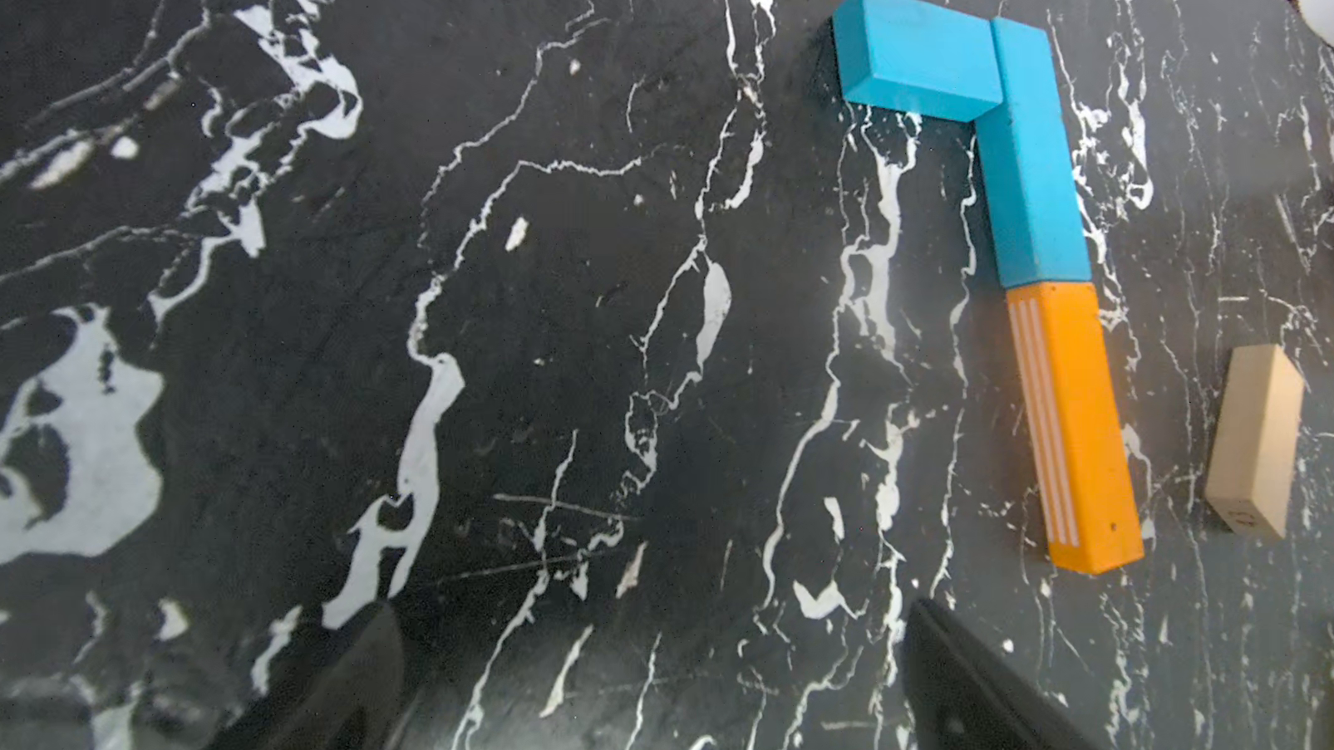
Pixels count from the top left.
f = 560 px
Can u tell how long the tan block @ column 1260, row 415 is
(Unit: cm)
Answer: 7.8 centimetres.
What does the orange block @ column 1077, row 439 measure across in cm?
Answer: 3.0 centimetres.
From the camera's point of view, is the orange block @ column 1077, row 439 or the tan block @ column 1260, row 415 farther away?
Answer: The tan block.
